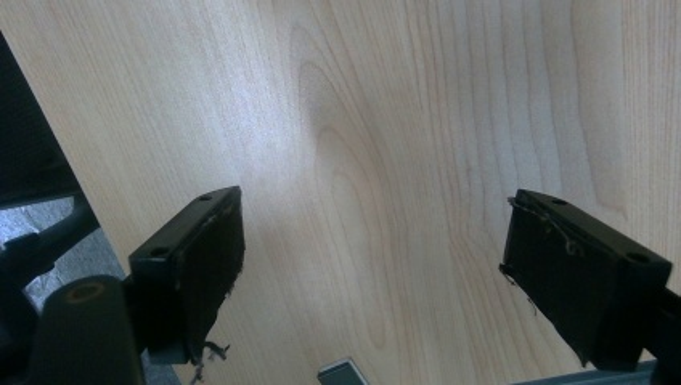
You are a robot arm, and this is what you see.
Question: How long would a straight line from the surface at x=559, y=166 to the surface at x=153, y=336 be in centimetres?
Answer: 17.4 cm

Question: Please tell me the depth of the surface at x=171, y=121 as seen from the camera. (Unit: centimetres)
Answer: 16.2 cm

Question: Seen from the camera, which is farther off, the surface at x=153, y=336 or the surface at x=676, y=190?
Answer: the surface at x=676, y=190

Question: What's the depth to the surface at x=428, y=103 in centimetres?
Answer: 15.6 cm

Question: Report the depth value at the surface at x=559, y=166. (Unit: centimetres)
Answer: 16.3 cm

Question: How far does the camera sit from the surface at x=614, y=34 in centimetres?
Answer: 14.5 cm

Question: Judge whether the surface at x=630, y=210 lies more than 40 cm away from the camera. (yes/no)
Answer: no

